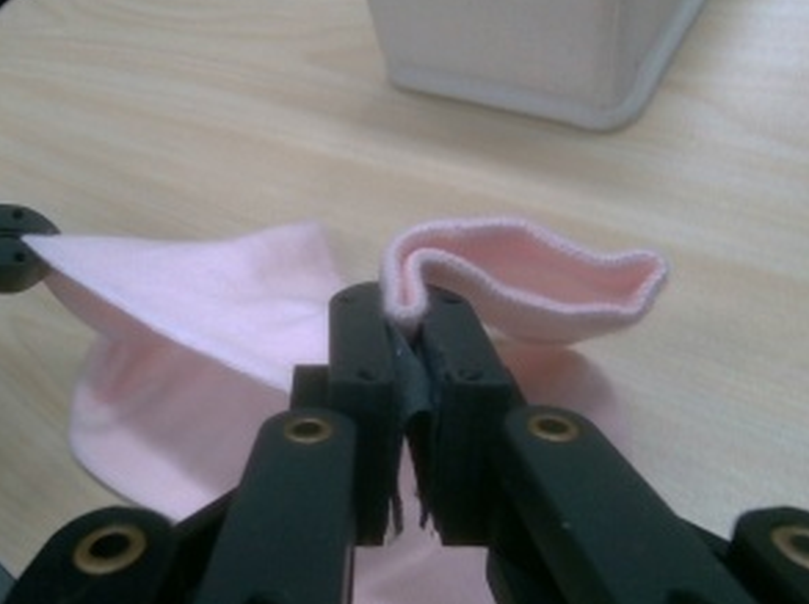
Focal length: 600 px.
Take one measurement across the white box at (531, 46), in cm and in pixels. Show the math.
True size ≈ 11.2 cm
Endpoints: (379, 46), (677, 46)
Size in pixels = 677 - 379 = 298 px
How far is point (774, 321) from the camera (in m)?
0.166
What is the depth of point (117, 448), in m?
0.203
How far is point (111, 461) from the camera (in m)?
0.200
